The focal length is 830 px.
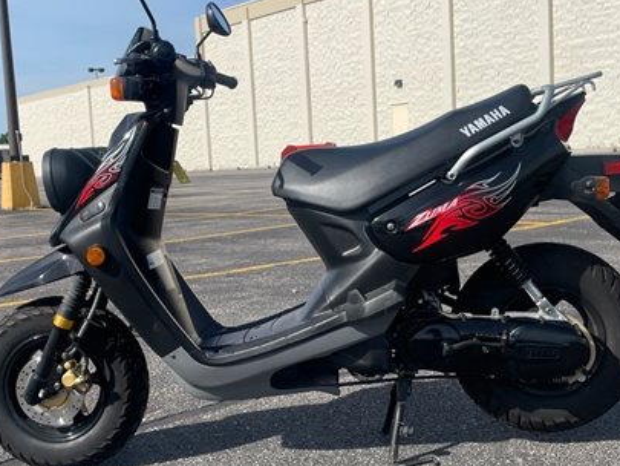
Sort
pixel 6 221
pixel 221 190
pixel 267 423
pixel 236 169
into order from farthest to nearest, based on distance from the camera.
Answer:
1. pixel 236 169
2. pixel 221 190
3. pixel 6 221
4. pixel 267 423

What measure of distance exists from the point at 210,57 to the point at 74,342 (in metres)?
47.2

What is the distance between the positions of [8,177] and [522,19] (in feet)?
75.0

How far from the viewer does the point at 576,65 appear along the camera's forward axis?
1266 inches

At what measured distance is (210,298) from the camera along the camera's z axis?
6.48 m

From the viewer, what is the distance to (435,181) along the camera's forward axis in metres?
3.08

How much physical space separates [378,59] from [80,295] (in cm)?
3808

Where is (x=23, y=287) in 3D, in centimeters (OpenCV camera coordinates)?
(-110, 21, 321)

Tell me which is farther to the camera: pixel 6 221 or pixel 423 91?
pixel 423 91

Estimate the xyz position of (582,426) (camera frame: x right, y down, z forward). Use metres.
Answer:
(1.13, 0.80, 3.43)

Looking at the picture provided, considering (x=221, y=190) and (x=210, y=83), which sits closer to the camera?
(x=210, y=83)

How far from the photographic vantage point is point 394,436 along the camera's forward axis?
10.3 ft

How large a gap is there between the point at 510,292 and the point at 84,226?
65.4 inches

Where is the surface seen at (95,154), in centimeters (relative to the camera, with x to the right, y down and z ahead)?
(-89, -33, 350)

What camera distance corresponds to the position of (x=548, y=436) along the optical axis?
3.37 meters

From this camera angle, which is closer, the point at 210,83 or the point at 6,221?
the point at 210,83

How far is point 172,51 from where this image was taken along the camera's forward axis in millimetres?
3229

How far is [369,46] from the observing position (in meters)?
40.3

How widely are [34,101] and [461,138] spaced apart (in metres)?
75.5

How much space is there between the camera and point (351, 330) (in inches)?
122

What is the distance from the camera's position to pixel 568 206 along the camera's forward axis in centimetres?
1202

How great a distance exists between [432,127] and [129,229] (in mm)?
1230

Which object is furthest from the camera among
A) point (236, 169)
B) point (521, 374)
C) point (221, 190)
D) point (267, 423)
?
point (236, 169)
